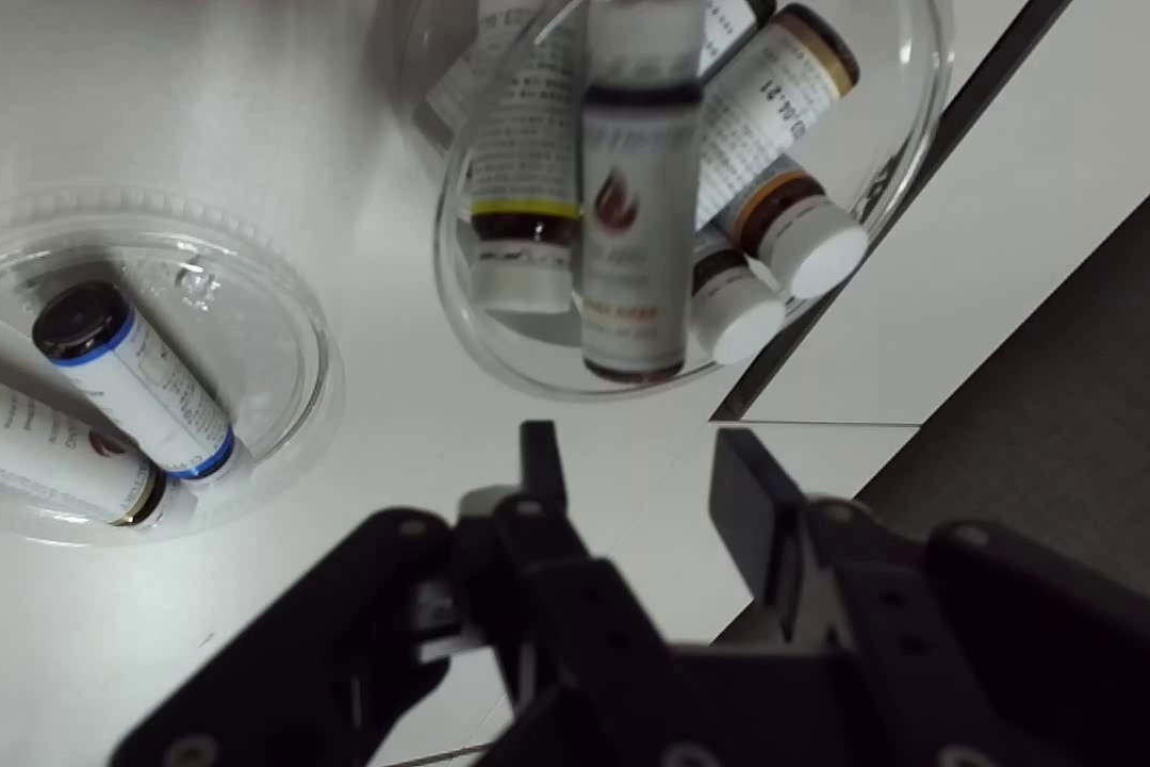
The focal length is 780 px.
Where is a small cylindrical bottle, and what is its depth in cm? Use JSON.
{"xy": [95, 337], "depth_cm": 18.9}
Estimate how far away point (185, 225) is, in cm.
20.5
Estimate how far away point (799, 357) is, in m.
0.36
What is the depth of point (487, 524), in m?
0.13
